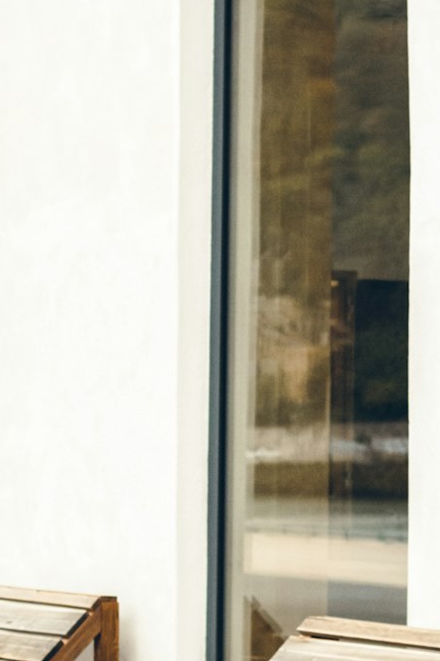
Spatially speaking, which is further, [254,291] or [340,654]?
[254,291]

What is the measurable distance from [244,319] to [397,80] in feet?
4.87

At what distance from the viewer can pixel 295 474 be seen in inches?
495

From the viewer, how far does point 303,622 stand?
11.6 meters

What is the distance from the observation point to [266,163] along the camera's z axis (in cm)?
1285

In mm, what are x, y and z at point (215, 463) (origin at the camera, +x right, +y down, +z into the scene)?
(-20, 526, 12964)

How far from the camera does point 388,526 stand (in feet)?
39.0

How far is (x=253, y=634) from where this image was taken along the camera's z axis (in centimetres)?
1274

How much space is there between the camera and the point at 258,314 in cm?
1292

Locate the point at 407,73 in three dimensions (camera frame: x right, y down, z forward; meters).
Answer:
(0.67, -0.92, 11.79)

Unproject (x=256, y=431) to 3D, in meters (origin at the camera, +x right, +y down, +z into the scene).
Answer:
(0.14, 0.40, 12.88)

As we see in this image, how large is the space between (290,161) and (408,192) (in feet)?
3.11

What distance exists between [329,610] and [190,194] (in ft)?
5.88

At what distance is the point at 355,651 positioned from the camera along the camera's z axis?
1088 centimetres

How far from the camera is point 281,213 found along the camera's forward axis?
12.7 metres

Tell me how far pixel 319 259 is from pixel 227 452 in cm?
101

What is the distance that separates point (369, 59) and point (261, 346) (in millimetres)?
1357

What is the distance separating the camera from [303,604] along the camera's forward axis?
490 inches

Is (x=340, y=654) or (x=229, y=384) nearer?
(x=340, y=654)

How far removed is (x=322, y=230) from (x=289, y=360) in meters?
0.56
